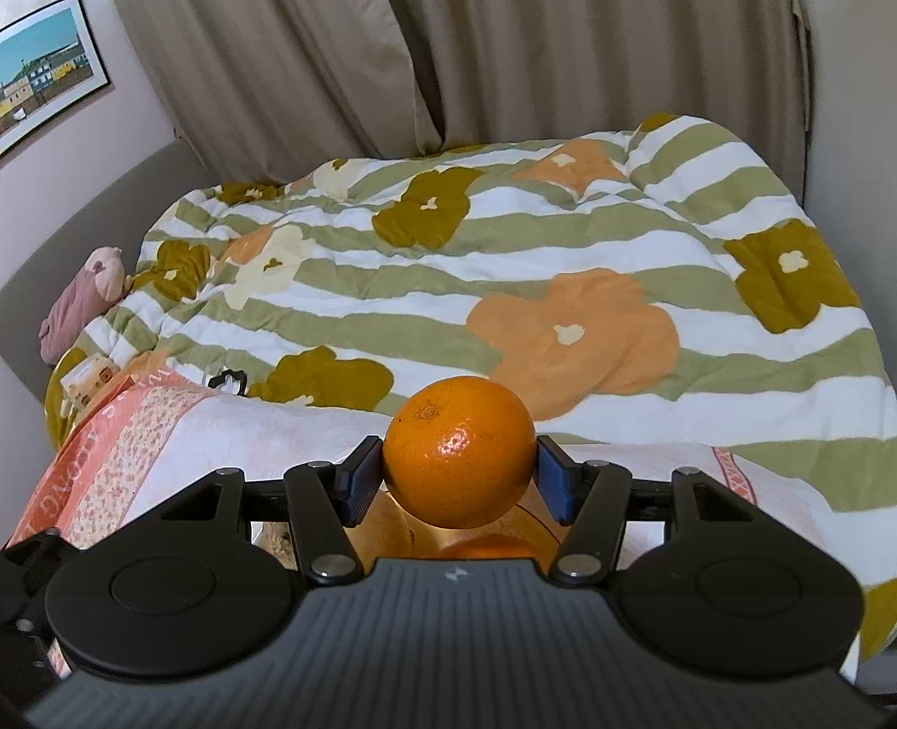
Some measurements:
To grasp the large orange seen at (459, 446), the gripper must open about 4.9 centimeters.
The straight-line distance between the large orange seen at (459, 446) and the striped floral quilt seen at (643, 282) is 49.7 centimeters.
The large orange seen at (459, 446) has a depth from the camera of 12.2 centimeters.
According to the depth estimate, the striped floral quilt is 53.0 centimeters from the camera.
